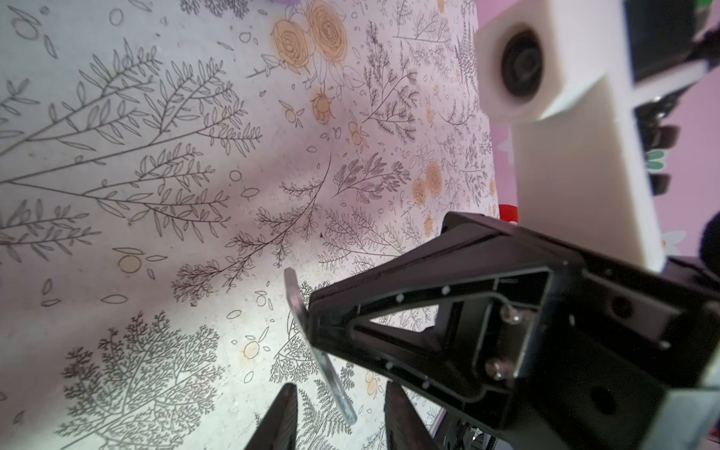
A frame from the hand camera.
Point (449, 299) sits 90 mm from the camera.
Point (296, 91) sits 179 mm from the camera.
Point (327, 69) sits 202 mm from the camera.
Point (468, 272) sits 89 mm from the camera.
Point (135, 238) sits 109 mm from the camera.
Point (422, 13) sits 321 mm from the camera.
